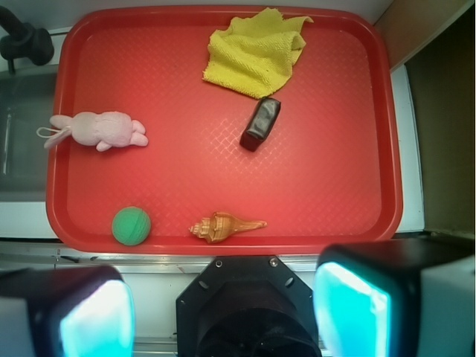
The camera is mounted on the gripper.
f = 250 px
### Is the pink bunny or the black block the larger object?
The pink bunny.

### Any idea how wide the pink bunny is?
0.04m.

### Find the distance between the black block and the camera.
0.26m.

### Ignore everything else; how wide is the green ball?
0.04m.

### I want to know how far the shell is from the camera.
0.26m.

